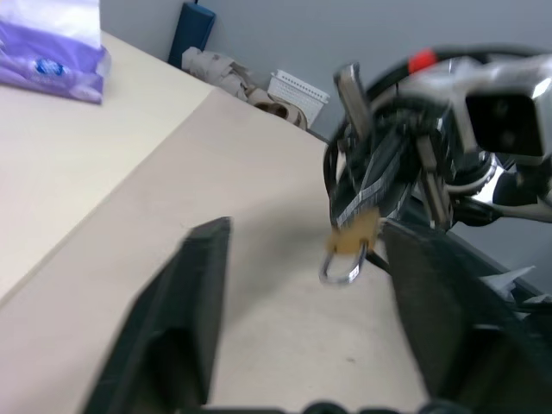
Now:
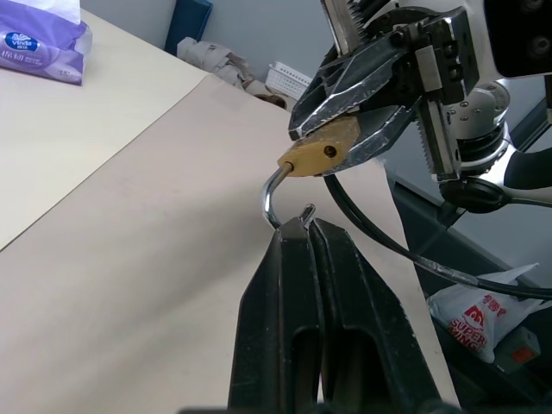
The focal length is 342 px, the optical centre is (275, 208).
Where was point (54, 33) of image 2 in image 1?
[78, 57]
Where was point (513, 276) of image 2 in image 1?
[511, 278]
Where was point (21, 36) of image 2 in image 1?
[48, 61]
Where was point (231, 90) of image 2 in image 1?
[236, 104]
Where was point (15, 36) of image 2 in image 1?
[43, 62]
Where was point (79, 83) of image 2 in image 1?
[99, 102]
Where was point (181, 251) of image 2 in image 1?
hidden
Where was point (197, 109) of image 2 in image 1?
[206, 123]
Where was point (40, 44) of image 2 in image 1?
[65, 68]
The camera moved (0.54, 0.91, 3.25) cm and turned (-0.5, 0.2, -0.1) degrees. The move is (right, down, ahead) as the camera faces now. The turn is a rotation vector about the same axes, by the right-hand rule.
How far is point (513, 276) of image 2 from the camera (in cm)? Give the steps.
In image 1: (511, 278)
Lens distortion: small
With the camera's turn undone = (511, 278) rotated by (0.5, -0.2, 0.1) degrees = (509, 275)
Shift in x = 509 - 513 = -4 px, too small to triangulate
Depth by eye ≈ 81.2 cm
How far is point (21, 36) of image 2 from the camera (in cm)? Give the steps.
In image 1: (48, 61)
Lens distortion: small
With the camera's turn undone = (48, 61) rotated by (0.5, -0.2, 0.1) degrees = (46, 57)
Shift in x = 46 - 21 = 25 px
Pixels from centre = 46 - 275 = -229 px
Depth = (focal length * move right - pixels from centre * move ahead) / shift = (342 * 0.54 - (-229) * 3.25) / 25 = (184.68 - (-744.25)) / 25 = 928.93 / 25 = 37.2 cm
